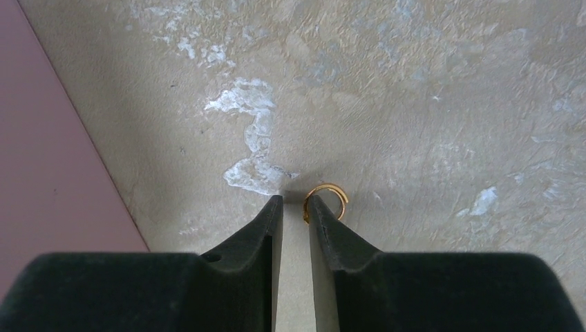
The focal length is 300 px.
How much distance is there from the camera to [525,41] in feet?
0.400

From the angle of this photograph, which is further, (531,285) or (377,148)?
(377,148)

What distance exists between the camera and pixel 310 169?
149 mm

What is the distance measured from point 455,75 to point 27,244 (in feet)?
0.607

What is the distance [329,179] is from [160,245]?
10.6 cm

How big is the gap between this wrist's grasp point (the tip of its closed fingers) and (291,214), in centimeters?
1.1

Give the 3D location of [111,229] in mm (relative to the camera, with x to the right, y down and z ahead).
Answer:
(-96, 30, 152)

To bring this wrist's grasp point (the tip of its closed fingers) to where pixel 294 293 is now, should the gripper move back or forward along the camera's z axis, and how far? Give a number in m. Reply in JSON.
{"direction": "forward", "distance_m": 0.025}

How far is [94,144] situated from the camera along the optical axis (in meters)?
0.156

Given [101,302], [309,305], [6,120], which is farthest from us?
[309,305]

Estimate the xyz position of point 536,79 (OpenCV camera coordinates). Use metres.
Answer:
(0.101, -0.039, 0.126)

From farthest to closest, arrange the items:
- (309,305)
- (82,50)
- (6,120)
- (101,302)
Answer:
(309,305) → (82,50) → (6,120) → (101,302)

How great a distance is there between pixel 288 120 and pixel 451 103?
7.4 centimetres

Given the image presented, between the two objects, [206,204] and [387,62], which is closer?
[387,62]

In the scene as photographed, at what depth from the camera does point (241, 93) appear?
0.460ft

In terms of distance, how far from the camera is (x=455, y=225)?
15.1cm

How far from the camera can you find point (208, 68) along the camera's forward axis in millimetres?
138

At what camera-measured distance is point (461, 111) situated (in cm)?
13.3

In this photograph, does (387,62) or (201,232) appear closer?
(387,62)

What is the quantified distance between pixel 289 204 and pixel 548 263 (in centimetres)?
13.6

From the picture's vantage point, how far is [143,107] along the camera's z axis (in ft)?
0.483

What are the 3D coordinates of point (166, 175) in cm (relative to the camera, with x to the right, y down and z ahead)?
(-7.0, 0.2, 15.8)

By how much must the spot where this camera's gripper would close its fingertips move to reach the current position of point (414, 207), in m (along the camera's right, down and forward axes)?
(0.060, 0.003, 0.000)

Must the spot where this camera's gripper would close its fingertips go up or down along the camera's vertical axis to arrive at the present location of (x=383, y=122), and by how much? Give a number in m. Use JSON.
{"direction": "up", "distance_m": 0.037}

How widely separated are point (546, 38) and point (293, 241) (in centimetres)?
14.5

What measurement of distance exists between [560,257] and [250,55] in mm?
183

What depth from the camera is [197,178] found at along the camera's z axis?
0.514 ft
